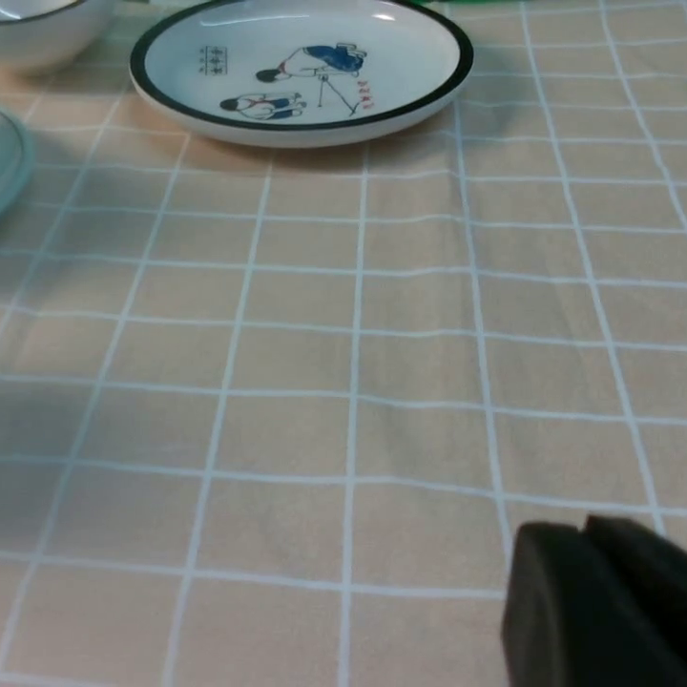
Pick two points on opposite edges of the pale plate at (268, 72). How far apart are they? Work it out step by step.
True size ≈ 18.3 cm
Edges: (132, 73), (468, 73)
Apparent size = 468 − 132 = 336 px
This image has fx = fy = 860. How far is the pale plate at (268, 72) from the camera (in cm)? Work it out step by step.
Depth = focal length × true size / apparent size = 860 × 18.3 / 336 = 46.8 cm
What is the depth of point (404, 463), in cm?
29.7
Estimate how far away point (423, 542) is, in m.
0.273
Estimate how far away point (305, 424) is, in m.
0.313
